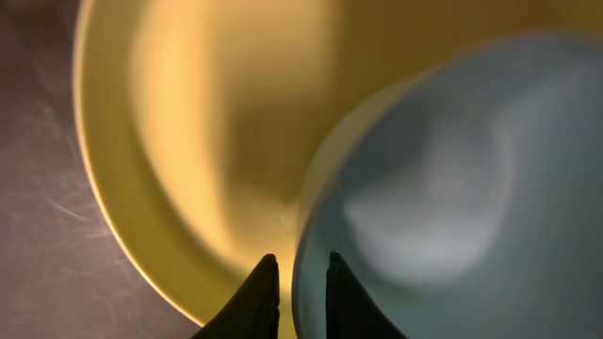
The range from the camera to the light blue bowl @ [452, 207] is 13.1 centimeters.
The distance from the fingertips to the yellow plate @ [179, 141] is 6.2 centimeters.
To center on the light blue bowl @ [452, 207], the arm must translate right.
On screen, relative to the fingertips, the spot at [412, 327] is lower.
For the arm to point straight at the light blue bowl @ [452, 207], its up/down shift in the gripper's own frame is 0.1 centimeters up.
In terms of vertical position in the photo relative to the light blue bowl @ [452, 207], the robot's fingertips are further down.
